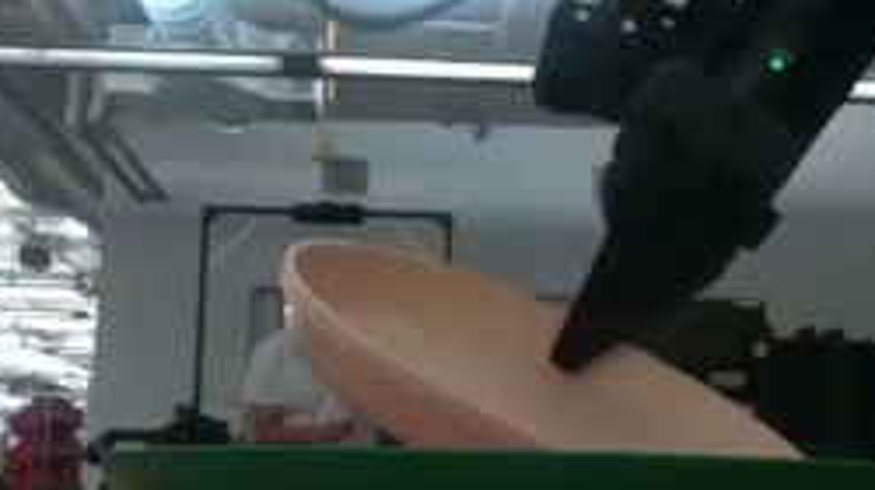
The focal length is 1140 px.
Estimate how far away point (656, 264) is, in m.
0.440
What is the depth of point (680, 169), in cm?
41.9
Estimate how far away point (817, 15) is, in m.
0.428
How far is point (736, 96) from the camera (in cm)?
36.3
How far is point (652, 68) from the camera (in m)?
0.368
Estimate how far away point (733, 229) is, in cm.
50.6
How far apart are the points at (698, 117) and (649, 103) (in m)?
0.016
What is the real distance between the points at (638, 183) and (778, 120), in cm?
7.0
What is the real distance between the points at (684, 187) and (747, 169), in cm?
6.2
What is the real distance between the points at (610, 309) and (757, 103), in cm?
10.7
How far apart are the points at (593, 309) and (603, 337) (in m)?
0.012
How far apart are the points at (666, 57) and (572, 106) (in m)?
0.118
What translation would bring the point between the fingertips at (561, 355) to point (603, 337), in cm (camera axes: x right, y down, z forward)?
1.5, -0.7, -0.9
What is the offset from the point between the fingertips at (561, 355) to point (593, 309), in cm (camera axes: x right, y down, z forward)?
1.1, -1.8, -1.0
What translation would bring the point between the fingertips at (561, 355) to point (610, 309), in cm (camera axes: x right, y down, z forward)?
1.8, -1.8, -1.2
